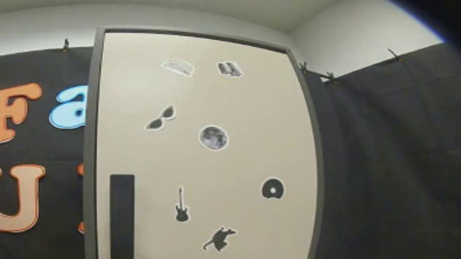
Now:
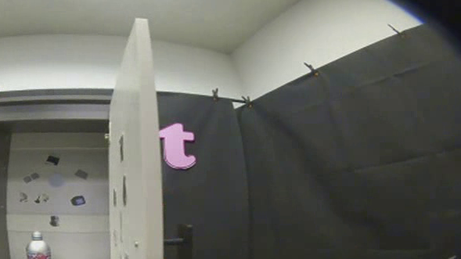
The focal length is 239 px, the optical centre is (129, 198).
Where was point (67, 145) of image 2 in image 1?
hidden
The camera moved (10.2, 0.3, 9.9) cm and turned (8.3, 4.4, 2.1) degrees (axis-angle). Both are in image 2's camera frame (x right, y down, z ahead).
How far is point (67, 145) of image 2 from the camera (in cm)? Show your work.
Same point in image 1: hidden, so can't triangulate
Depth by eye ≈ 81.0 cm
